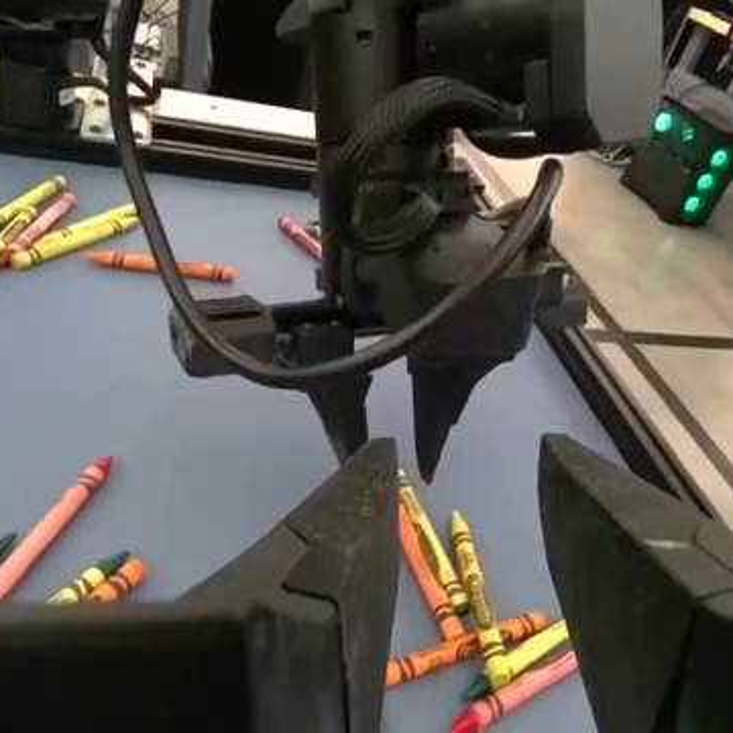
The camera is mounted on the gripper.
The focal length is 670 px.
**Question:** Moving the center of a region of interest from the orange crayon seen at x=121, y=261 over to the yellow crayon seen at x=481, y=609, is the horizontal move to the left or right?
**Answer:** Right

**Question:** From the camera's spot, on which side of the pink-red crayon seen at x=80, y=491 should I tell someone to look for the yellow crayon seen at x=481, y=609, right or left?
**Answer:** Right

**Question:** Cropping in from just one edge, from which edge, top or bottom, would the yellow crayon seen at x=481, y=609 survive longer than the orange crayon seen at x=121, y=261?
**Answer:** Top

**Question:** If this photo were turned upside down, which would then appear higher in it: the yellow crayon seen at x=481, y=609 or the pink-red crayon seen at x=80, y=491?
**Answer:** The yellow crayon

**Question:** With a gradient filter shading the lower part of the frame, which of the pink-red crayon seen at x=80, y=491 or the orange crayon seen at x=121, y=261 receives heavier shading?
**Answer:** The pink-red crayon

